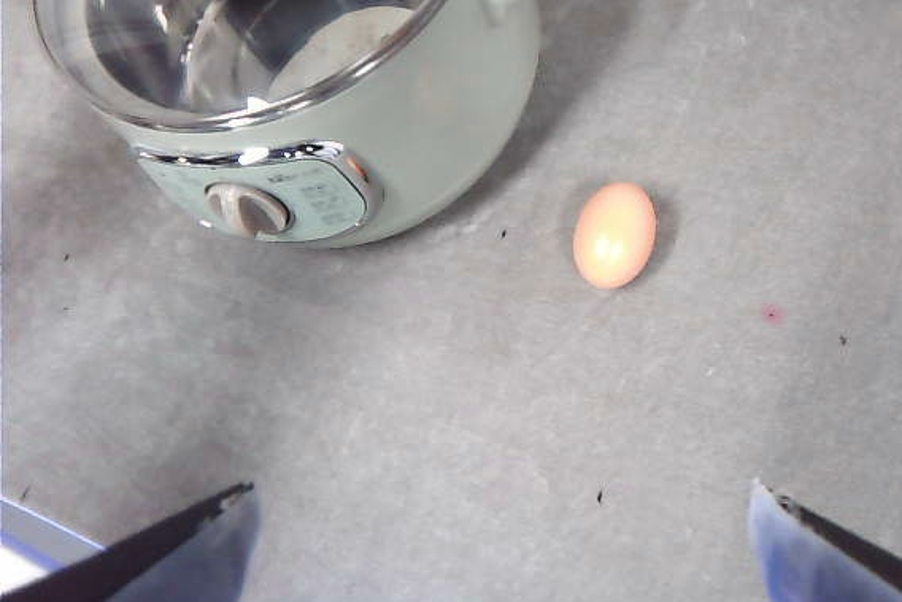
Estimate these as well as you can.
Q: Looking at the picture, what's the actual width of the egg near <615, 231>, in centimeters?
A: 4.3 cm
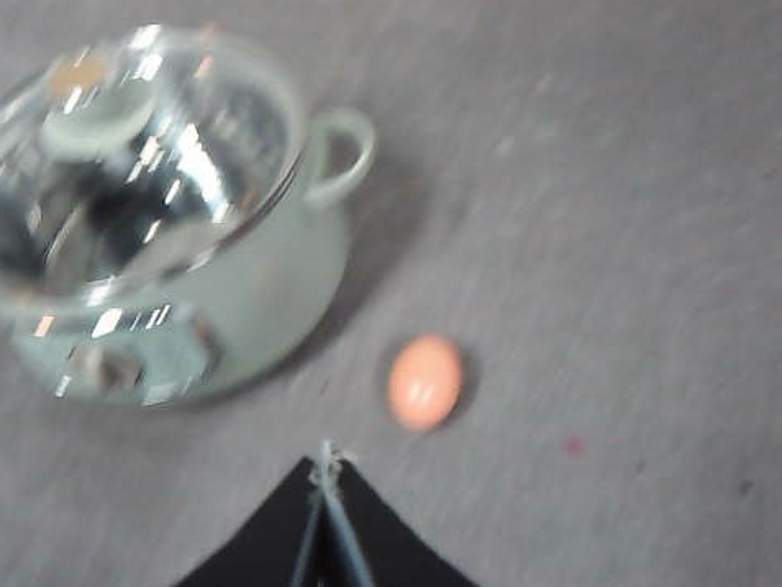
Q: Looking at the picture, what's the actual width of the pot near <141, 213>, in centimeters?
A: 21.7 cm
